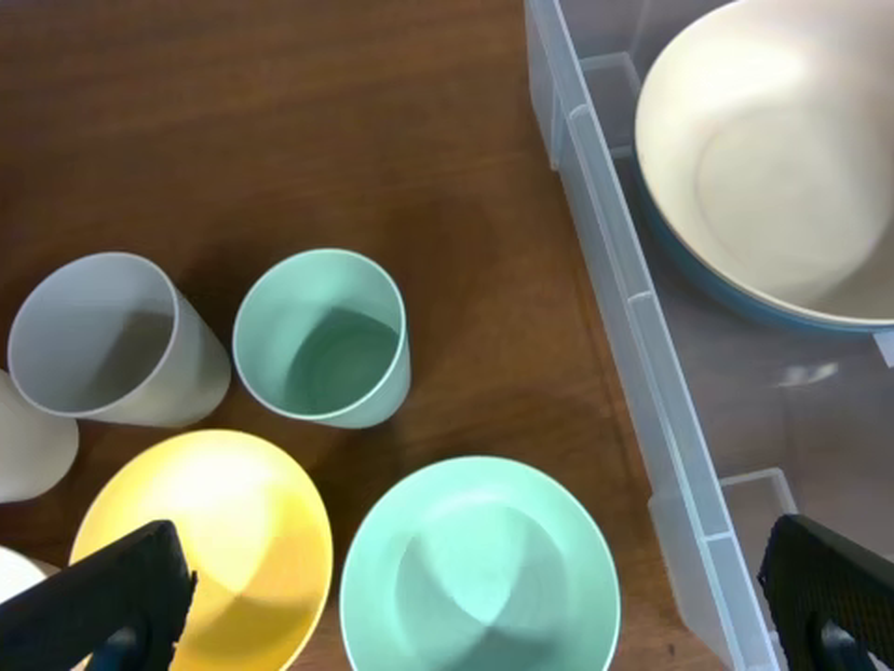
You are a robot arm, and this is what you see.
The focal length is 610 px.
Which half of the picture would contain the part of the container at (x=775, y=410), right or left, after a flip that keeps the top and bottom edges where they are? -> left
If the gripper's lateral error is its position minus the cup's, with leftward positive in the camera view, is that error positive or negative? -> negative
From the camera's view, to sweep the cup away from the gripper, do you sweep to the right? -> no
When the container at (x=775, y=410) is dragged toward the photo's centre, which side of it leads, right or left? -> left
